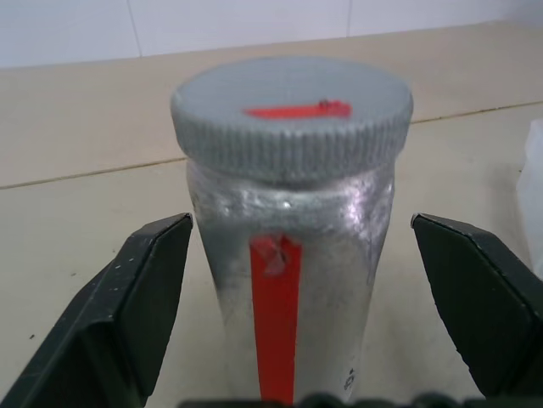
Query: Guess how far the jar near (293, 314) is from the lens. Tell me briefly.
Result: Approximately 67 millimeters.
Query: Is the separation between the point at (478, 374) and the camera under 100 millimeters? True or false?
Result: True.
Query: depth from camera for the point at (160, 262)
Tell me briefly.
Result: The camera is 74 millimeters from the point at (160, 262).
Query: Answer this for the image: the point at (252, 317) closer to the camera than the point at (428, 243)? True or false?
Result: True.
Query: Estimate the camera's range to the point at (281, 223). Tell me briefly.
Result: Maybe 58 millimeters.
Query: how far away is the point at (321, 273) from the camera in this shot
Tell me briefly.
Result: It's roughly 64 millimeters from the lens.
